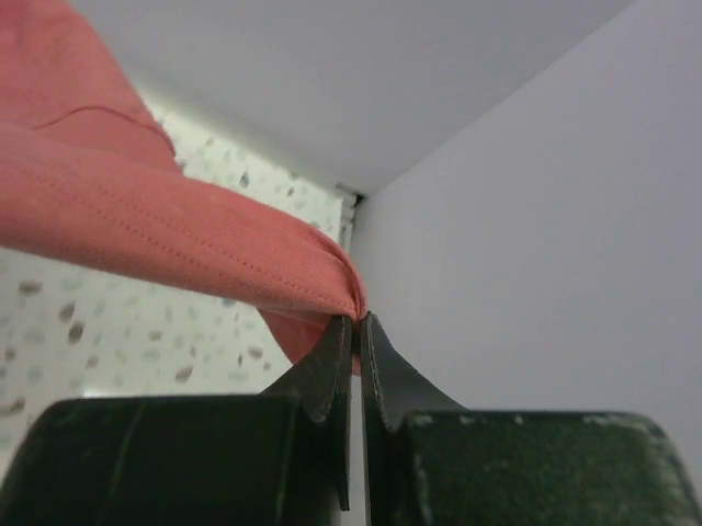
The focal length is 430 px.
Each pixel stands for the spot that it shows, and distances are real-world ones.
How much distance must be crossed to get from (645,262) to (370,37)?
1.248ft

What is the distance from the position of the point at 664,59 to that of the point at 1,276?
0.67m

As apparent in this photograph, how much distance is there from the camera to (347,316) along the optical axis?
0.14 meters

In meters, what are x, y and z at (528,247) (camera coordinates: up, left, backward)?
(0.024, -0.181, -0.463)

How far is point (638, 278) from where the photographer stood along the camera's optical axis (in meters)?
0.36

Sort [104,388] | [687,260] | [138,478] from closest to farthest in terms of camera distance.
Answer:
[138,478]
[687,260]
[104,388]

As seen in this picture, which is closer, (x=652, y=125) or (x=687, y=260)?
(x=687, y=260)

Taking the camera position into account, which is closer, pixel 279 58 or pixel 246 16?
pixel 246 16

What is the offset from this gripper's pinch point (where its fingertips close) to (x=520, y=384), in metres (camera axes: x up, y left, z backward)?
(-0.092, -0.156, -0.265)

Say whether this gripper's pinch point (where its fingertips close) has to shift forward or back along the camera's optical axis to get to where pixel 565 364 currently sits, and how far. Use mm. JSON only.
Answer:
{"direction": "forward", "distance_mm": 236}

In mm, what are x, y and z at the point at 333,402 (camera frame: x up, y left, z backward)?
(-23, 4, -74)

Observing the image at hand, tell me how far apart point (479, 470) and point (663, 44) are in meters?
0.53

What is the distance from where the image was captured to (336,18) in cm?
48.5

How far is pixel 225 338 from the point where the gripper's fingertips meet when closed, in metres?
0.41

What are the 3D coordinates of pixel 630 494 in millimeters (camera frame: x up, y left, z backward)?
(-16, -19, -30)

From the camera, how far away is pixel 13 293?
1.358 ft

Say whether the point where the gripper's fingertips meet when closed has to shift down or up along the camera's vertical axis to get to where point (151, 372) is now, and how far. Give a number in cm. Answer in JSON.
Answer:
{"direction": "down", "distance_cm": 9.3}

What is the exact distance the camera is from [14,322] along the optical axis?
40.7cm

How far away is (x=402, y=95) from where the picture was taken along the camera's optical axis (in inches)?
22.67

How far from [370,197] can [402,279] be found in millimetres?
218

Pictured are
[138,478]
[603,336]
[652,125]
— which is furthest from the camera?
[652,125]

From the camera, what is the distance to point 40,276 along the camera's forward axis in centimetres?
43.1

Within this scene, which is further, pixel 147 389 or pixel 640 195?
pixel 147 389

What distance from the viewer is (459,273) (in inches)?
20.96

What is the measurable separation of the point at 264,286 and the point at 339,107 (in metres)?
0.53

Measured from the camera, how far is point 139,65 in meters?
0.56

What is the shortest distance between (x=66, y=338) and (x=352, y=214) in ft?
1.52
